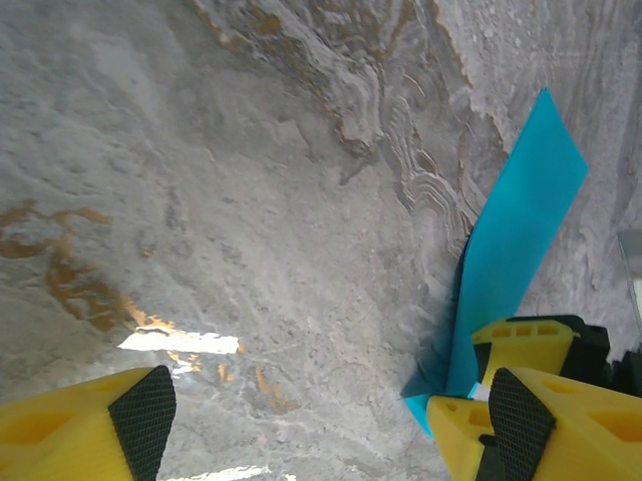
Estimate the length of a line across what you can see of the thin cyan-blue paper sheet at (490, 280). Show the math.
True size: about 18.3 cm
Edge pixels: (420, 423), (566, 128)
Size in the image = sqrt((566 - 420)^2 + (423 - 128)^2) = 329 px
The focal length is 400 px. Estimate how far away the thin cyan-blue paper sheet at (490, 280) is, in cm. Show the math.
Depth = focal length * true size / size in the image = 400 * 18.3 / 329 = 22.2 cm
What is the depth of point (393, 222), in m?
0.153
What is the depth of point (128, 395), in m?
0.075
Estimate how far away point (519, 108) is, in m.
0.183
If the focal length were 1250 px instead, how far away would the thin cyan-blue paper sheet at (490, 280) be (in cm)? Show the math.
Depth = focal length * true size / size in the image = 1250 * 18.3 / 329 = 69.5 cm
